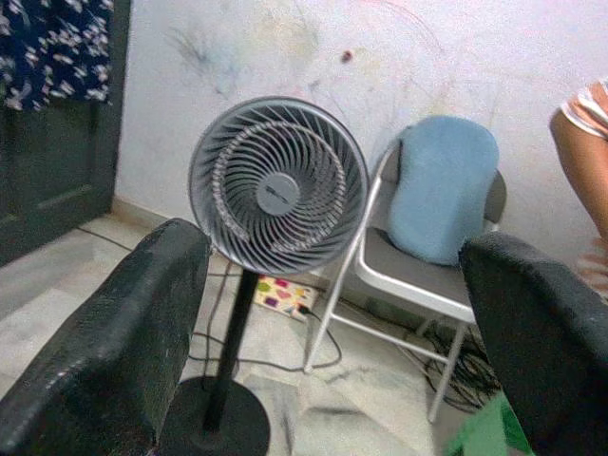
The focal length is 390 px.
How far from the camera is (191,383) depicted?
3.094 ft

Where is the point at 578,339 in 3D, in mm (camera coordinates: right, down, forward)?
(44, 18, 62)

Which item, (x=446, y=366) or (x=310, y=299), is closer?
(x=446, y=366)

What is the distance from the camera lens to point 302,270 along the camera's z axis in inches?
22.62

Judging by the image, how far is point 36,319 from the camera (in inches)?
38.62

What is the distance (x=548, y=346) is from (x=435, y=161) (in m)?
1.14

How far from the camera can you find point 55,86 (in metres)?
1.00

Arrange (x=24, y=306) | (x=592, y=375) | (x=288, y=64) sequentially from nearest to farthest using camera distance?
(x=592, y=375) → (x=24, y=306) → (x=288, y=64)

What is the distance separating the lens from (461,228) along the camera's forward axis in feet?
3.72

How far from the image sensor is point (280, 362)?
1105mm

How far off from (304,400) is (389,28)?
1.08 metres

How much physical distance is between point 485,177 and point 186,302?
1.19 meters

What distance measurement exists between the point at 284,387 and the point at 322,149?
2.410 ft

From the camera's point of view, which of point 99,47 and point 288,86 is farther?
point 288,86

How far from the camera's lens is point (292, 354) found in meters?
1.14

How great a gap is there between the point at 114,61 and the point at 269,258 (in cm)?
102.3

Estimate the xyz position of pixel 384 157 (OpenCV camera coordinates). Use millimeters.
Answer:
(253, -211, 1205)

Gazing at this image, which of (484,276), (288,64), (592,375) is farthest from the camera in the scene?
(288,64)

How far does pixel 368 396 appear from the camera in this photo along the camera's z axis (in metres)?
1.09

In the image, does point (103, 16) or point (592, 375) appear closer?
point (592, 375)

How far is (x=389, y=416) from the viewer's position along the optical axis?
1058 mm

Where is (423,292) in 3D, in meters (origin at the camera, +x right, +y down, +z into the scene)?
(0.303, 0.170, 0.977)
